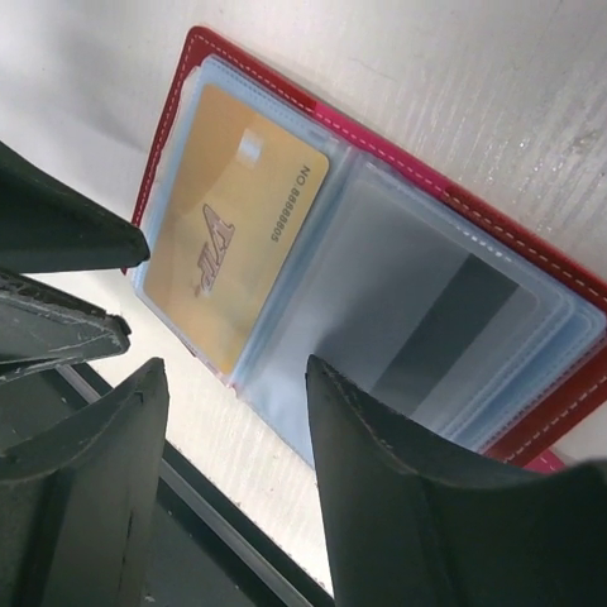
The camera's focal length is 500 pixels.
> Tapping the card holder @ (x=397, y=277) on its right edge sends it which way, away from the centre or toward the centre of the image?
toward the centre
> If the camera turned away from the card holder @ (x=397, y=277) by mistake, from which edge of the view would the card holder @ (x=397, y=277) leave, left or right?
right
